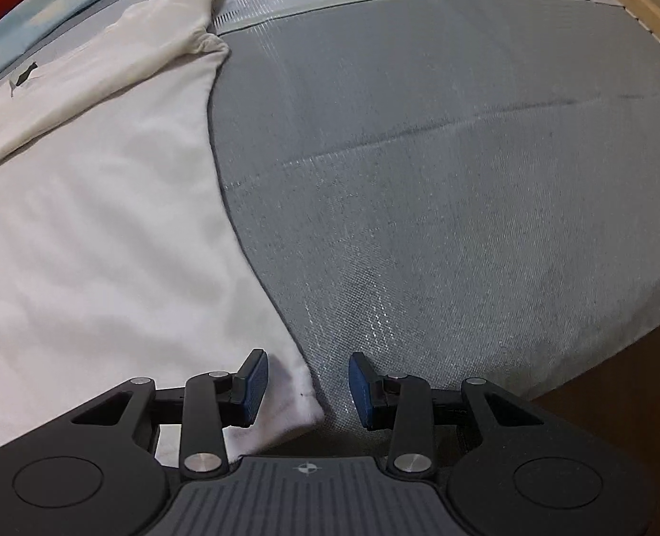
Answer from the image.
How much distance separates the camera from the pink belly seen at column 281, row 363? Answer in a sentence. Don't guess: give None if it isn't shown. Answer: None
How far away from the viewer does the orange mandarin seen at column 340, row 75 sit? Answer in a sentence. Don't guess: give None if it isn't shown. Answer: None
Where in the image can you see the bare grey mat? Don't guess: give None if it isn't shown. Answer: column 455, row 219
